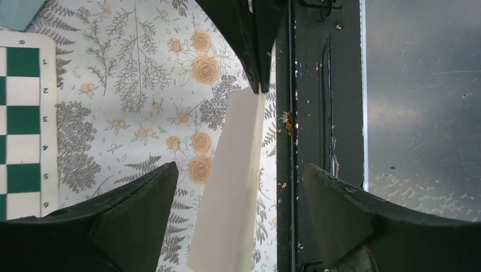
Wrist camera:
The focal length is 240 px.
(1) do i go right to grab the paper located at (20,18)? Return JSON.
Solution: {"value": false}
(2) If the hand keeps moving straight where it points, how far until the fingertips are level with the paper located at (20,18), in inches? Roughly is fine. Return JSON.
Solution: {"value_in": 9}
